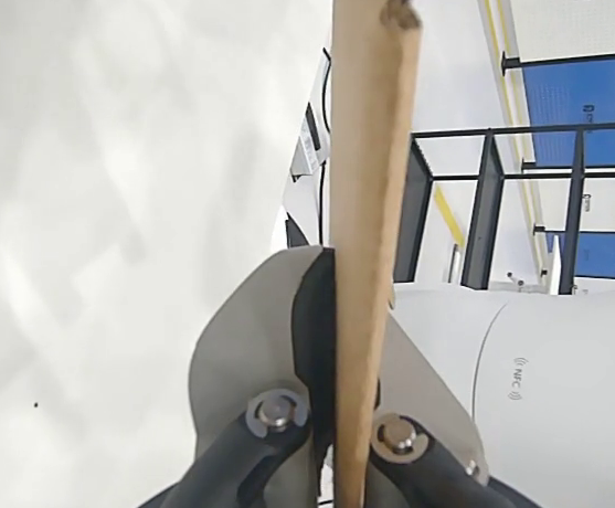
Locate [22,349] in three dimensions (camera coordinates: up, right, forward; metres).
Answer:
(-0.047, -0.141, 0.266)

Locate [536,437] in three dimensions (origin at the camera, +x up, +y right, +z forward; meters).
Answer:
(-0.155, 0.193, 0.423)

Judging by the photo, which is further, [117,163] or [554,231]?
[554,231]

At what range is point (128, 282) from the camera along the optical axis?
0.327 meters

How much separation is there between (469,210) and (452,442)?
306.7cm

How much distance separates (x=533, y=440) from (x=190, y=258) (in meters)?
0.317

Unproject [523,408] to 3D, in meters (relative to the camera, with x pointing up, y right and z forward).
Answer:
(-0.132, 0.186, 0.433)

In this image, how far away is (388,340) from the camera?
0.356ft

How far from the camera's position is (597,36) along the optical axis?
10.864 ft

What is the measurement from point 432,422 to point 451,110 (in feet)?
9.608

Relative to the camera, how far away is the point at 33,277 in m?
0.271

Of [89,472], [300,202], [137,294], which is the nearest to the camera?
[89,472]

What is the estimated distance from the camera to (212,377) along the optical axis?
0.102 metres

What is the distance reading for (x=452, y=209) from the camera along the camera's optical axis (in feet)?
9.605

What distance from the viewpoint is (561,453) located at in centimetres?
40.7

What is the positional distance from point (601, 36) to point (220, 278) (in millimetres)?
3761

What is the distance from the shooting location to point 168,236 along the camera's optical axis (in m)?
0.357

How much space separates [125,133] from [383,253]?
286 millimetres

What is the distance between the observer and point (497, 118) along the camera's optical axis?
3.669 metres

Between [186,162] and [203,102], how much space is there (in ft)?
0.156

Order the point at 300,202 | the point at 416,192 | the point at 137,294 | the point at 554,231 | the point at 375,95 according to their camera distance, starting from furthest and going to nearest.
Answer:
the point at 554,231, the point at 416,192, the point at 300,202, the point at 137,294, the point at 375,95

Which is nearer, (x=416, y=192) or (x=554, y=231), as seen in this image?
(x=416, y=192)

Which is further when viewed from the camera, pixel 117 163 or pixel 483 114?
pixel 483 114
